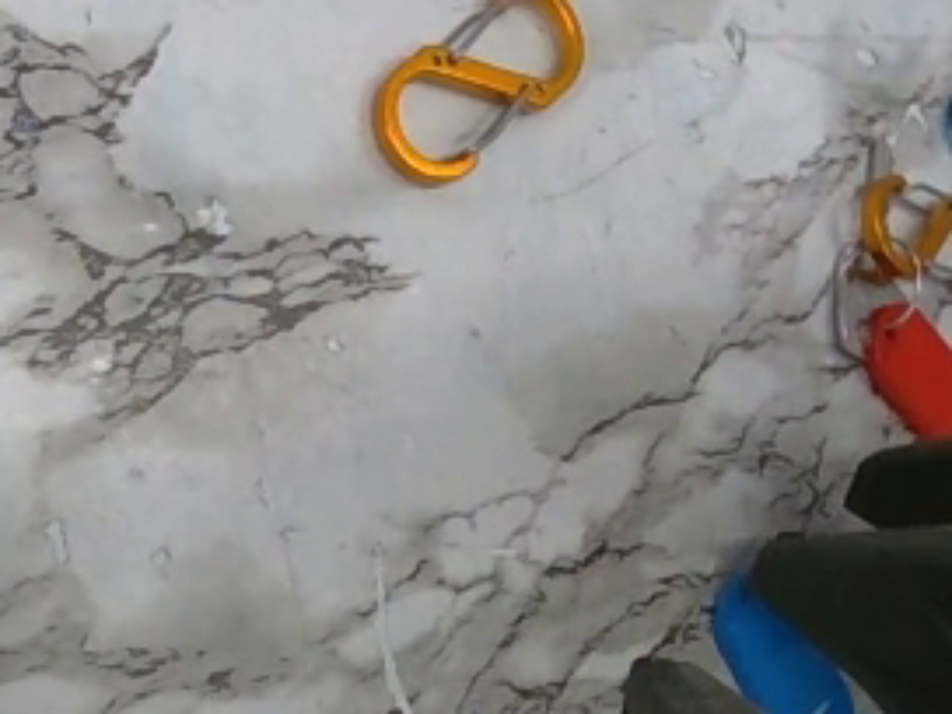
1. If the left and right halves of the photo were swapped, would the blue clip at (782, 670) end up in the left half?
yes
2. Which side of the orange clip at (439, 64), right or left, should a spoon go if it must sit between the orange clip at (439, 64) and the blue clip at (782, 670) in the picture?
right
3. To shift the view from the orange clip at (439, 64) toward the red-tagged key at (922, 379), should the camera pan left or right?
right
